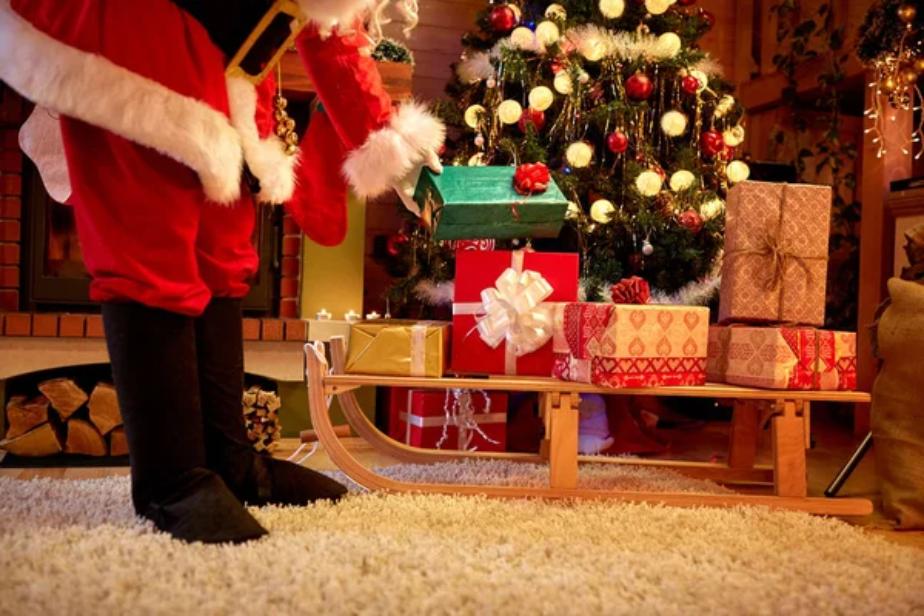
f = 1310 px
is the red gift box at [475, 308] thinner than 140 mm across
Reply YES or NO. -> NO
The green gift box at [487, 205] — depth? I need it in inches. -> The green gift box at [487, 205] is at a depth of 96.3 in.
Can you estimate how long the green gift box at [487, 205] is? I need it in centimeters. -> At its longest, the green gift box at [487, 205] measures roughly 28.4 cm.
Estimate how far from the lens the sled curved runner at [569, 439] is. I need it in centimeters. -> In this image, the depth of the sled curved runner at [569, 439] is roughly 248.9 cm.
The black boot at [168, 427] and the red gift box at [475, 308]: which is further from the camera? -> Seen from the camera, of the black boot at [168, 427] and the red gift box at [475, 308] the further one is the red gift box.
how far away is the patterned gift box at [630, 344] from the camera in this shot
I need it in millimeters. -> Measured from the camera, the patterned gift box at [630, 344] is 2479 mm away.
